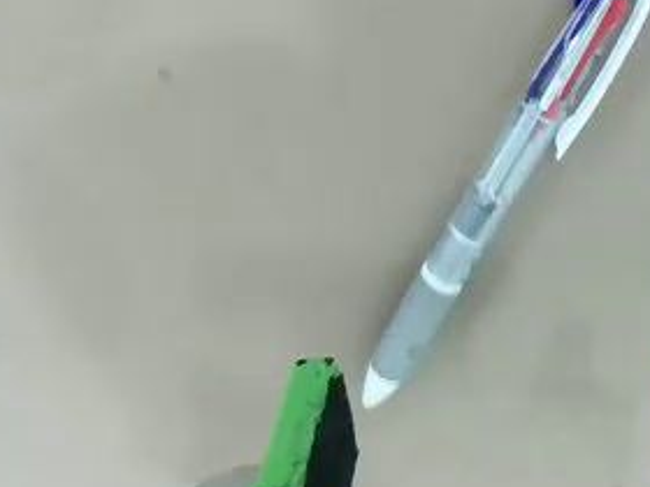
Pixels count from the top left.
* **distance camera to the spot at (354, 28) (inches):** 7
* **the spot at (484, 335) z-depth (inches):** 9
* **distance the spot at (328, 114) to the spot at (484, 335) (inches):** 3
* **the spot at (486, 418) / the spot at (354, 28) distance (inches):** 5
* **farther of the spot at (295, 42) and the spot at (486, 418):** spot at (486, 418)
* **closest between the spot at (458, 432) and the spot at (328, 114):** spot at (328, 114)
